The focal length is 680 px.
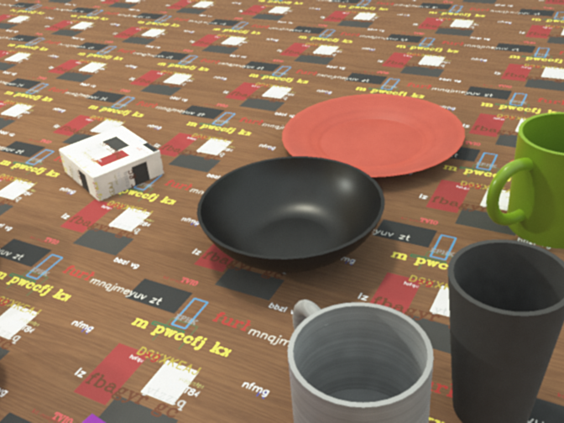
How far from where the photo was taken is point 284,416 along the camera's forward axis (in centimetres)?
43.5

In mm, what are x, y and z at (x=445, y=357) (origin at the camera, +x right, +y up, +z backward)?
(112, -100, -470)

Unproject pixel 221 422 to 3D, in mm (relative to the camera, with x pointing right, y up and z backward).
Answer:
(-39, -136, -434)

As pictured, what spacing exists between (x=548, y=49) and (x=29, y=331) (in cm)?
74.7

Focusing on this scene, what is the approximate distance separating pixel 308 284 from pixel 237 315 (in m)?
0.065

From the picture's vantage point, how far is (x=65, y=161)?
711 millimetres

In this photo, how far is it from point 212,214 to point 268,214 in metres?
0.059

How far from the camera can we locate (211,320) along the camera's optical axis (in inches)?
20.29

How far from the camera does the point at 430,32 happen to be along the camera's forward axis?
1004mm

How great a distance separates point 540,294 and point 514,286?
0.016m

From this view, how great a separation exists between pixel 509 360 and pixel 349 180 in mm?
272

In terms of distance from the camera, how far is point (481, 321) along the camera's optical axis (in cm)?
36.0

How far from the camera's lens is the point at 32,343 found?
19.92 inches

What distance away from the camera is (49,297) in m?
0.551

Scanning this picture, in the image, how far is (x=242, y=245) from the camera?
584 millimetres

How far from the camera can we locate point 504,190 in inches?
25.09

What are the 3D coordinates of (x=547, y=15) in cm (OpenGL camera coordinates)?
(39.6, 29.3, -102.6)

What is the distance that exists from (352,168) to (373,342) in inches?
8.77
